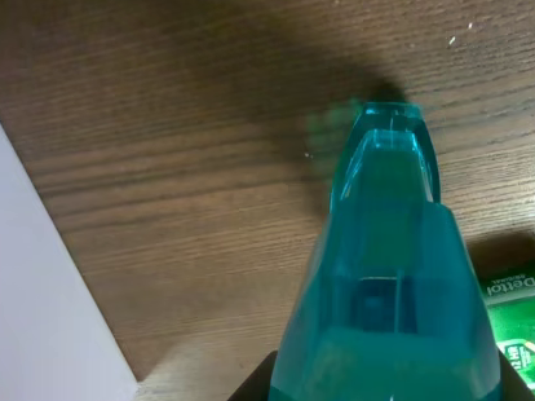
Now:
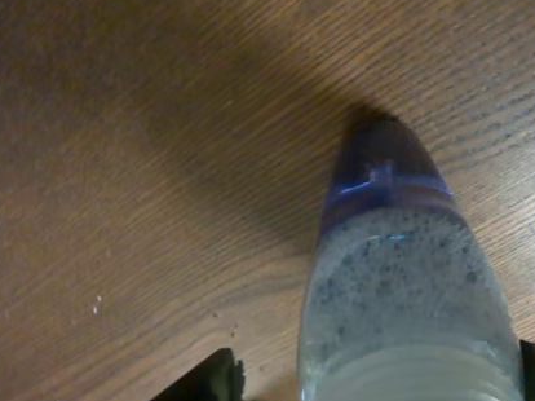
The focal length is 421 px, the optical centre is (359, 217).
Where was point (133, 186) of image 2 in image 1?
out of view
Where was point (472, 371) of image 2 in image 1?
moved
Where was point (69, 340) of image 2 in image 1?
[389, 70]
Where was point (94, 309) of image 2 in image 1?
[452, 40]
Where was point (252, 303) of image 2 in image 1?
out of view
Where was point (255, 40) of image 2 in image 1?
out of view
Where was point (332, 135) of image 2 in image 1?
out of view
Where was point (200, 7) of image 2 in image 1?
out of view
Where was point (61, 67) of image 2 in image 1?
out of view
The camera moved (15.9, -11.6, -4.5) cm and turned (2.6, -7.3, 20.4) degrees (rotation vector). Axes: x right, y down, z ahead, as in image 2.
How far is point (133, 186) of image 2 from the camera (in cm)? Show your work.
Match in image 1: out of view, so can't triangulate
Estimated depth ≈ 17.7 cm
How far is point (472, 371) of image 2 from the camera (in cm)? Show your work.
Match in image 1: it moved, so can't triangulate
Estimated depth ≈ 6.8 cm
